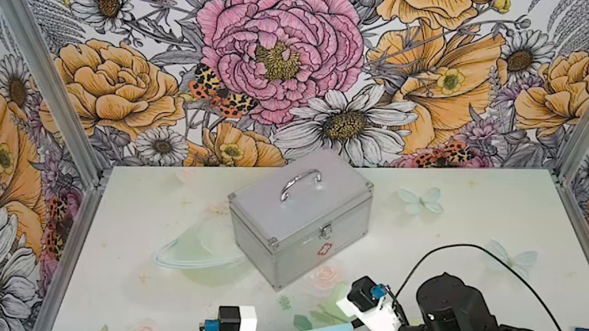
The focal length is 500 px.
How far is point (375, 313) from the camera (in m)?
0.598
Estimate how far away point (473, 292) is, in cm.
54.3
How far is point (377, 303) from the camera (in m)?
0.600
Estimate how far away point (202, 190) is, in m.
1.212
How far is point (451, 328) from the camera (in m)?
0.550
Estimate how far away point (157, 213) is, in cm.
116.0
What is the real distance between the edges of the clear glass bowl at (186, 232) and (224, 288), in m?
0.164
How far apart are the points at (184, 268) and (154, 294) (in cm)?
8.6
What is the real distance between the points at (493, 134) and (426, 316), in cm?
77.9
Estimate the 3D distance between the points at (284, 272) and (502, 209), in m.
0.559
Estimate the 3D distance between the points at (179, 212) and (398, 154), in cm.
55.6
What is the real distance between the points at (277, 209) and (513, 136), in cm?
63.4
